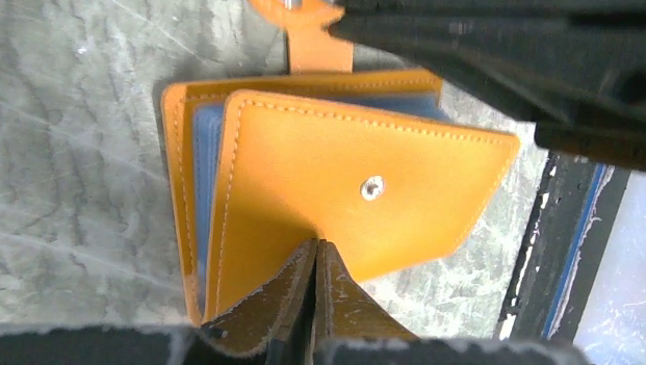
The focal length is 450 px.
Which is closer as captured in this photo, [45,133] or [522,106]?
[45,133]

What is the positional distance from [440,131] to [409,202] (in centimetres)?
2.8

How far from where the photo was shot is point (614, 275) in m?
0.379

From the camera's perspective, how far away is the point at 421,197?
16.1 cm

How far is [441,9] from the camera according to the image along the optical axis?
11.7cm

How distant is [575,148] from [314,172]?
8.6cm

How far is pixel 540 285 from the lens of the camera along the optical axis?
299 millimetres

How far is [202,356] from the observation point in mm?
35

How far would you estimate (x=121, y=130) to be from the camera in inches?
4.77

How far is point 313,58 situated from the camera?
147 mm

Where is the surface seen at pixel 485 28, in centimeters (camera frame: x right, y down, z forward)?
(4.0, -3.8, 11.1)

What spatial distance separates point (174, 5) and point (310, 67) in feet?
0.148

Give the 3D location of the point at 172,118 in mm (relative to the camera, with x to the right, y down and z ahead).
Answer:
(-41, -18, 124)

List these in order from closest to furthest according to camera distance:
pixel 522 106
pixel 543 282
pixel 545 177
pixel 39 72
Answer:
pixel 39 72 → pixel 522 106 → pixel 545 177 → pixel 543 282

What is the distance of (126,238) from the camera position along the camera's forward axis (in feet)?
0.424

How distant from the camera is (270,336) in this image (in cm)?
7.0

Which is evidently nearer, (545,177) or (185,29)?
(185,29)

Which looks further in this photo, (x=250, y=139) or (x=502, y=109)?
(x=502, y=109)

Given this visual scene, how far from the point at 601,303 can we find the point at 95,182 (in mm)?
413

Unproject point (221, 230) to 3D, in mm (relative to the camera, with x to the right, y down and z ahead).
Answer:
(-29, 14, 129)

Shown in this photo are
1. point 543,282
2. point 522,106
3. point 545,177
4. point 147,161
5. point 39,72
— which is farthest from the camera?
point 543,282

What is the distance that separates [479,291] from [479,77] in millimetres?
154

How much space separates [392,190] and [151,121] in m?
0.079
